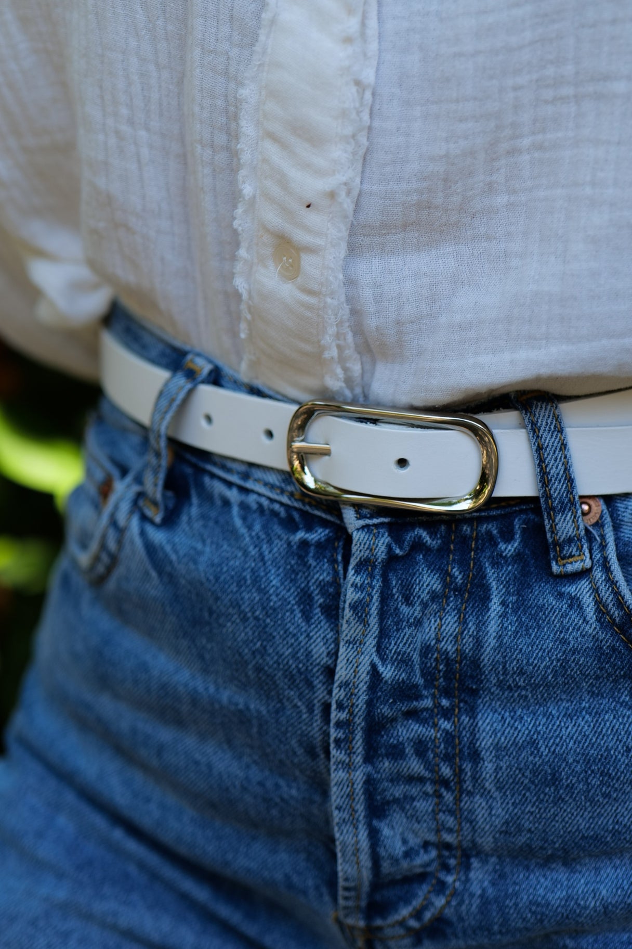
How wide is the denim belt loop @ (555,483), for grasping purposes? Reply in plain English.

It measures about 0.5 inches.

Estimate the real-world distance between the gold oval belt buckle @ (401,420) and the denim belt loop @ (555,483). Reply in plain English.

approx 2.1 inches

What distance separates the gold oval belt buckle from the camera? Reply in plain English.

That's 16.0 inches.

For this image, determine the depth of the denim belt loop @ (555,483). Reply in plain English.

About 15.8 inches.

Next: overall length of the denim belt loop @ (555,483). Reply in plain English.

I'd say 2.3 inches.

